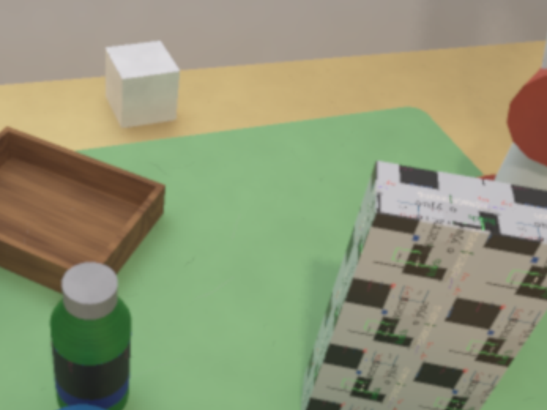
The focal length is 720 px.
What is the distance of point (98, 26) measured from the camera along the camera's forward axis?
894 millimetres

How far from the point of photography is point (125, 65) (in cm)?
63.9

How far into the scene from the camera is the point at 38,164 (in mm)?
593

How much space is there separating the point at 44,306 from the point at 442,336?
27.0 cm

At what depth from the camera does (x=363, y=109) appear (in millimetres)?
741

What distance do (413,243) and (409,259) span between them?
0.034ft

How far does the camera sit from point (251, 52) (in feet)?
3.304

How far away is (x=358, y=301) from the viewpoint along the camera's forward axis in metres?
0.373

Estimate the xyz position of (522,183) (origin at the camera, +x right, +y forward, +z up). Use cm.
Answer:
(18.2, 56.1, 1.5)

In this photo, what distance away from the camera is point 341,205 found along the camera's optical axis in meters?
0.624

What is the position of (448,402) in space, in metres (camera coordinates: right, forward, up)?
(0.098, 0.420, -0.113)

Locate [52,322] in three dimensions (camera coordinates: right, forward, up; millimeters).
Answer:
(-123, 388, -66)

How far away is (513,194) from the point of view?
14.12 inches

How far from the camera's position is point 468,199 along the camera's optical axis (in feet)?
1.151
